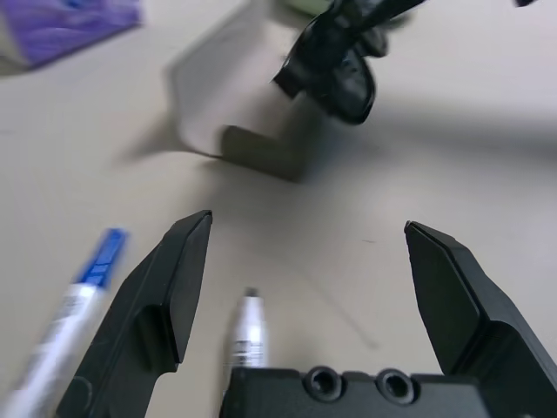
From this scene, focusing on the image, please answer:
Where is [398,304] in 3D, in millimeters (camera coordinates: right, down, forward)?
(63, 48, 179)

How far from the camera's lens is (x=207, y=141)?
0.239 metres

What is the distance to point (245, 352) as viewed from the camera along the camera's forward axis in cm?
14.5

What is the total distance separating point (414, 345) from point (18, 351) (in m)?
0.181

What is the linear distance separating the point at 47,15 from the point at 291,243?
258mm

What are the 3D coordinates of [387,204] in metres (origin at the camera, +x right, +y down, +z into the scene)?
(0.070, -0.005, 0.220)

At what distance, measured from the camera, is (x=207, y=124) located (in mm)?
248

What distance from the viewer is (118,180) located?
21.5cm

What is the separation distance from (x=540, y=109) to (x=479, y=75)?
0.062m

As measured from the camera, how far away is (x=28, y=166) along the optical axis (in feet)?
0.709

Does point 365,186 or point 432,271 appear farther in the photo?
point 365,186

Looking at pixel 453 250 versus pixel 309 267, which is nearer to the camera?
pixel 453 250

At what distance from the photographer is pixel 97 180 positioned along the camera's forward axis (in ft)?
0.701

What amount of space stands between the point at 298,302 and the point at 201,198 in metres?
0.087

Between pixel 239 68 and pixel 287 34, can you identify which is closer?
pixel 239 68

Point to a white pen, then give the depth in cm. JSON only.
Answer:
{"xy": [245, 334], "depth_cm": 15.1}

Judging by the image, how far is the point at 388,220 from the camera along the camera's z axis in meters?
0.212

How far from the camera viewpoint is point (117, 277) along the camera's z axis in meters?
0.176
